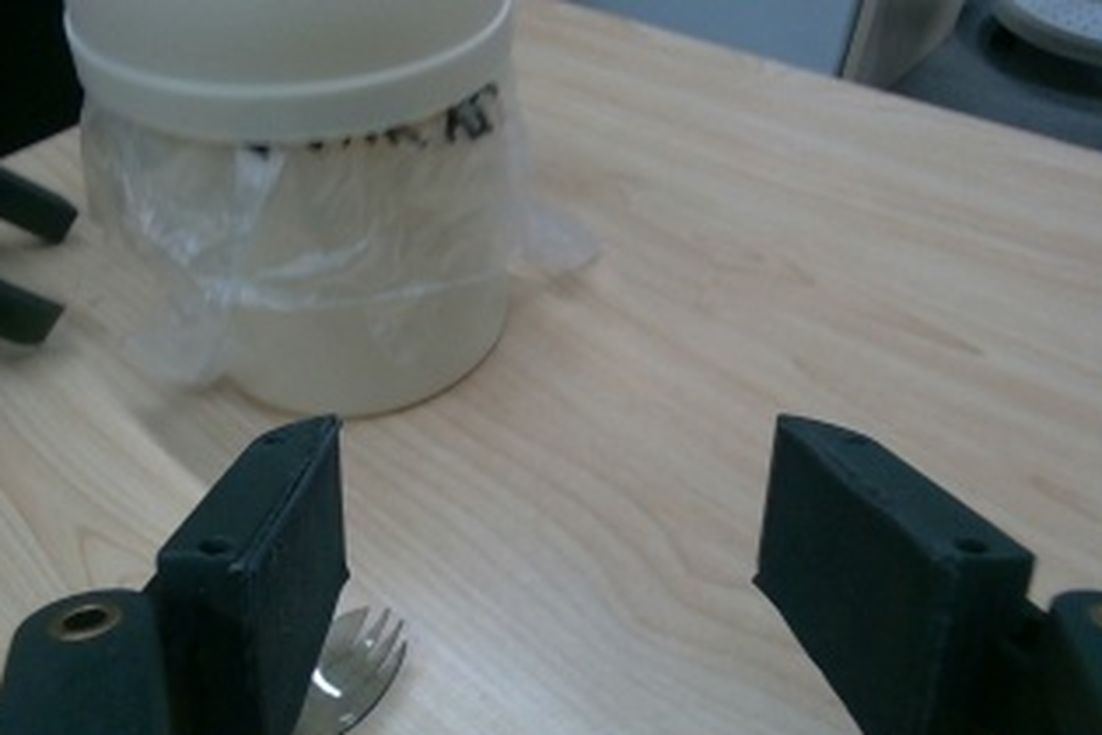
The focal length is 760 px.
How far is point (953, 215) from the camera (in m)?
0.36
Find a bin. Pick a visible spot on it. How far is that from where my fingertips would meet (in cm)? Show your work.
Where the fingertips would meet: pixel (551, 478), depth: about 11.2 cm
Bin: pixel (292, 194), depth: about 21.9 cm
Ahead = object depth - fingertip depth = 21.9 - 11.2 = 10.7 cm
Right of the fingertips: about -6.6 cm
Down from the fingertips: about -7.4 cm
Straight-line distance = sqrt(ahead^2 + right^2 + down^2) = sqrt(10.7^2 + (-6.6)^2 + (-7.4)^2) = 14.6 cm
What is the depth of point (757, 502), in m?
0.27
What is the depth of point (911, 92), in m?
1.52
